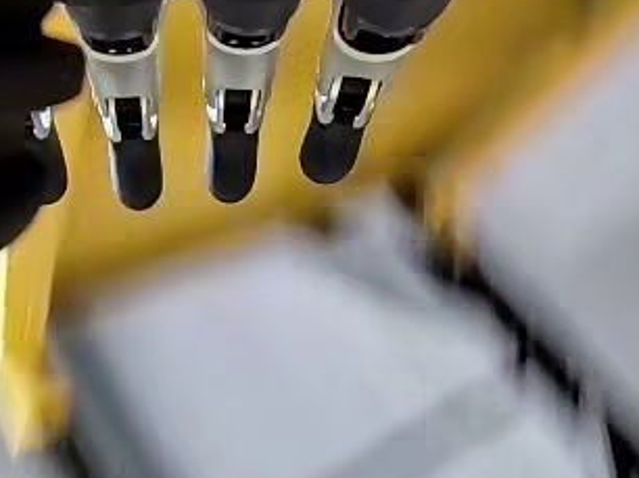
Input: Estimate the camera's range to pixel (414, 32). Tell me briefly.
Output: Looks like 12.6 centimetres.
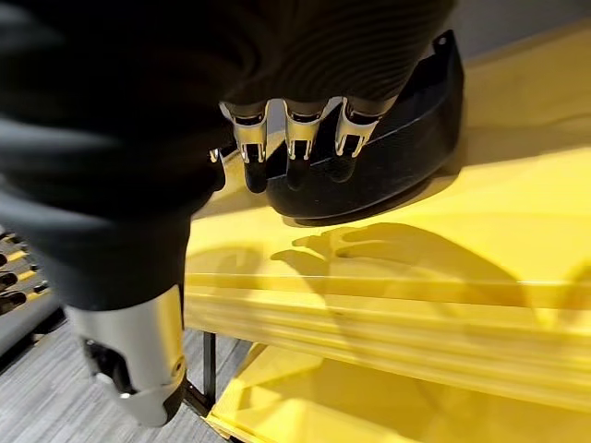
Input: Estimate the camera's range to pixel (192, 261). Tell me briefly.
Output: Looks like 27.9 centimetres.
